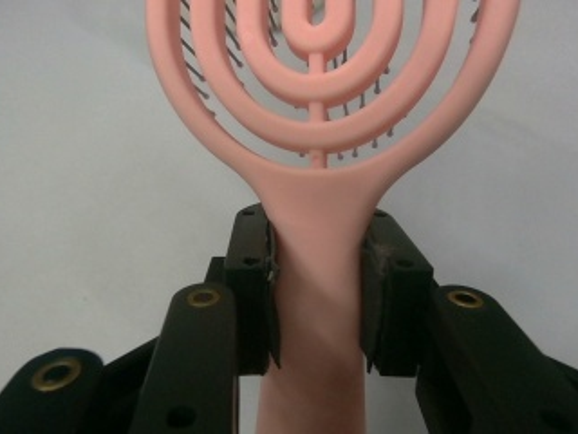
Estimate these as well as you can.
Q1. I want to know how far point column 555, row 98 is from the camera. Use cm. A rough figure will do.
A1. It's 23 cm away.

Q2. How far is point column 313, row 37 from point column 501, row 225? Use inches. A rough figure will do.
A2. It's about 6 in.

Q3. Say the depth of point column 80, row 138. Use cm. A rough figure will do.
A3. Approximately 23 cm.

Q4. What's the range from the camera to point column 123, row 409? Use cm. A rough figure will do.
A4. 6 cm from the camera.

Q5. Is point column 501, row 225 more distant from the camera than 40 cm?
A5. no

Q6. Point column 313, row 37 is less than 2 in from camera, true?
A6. no

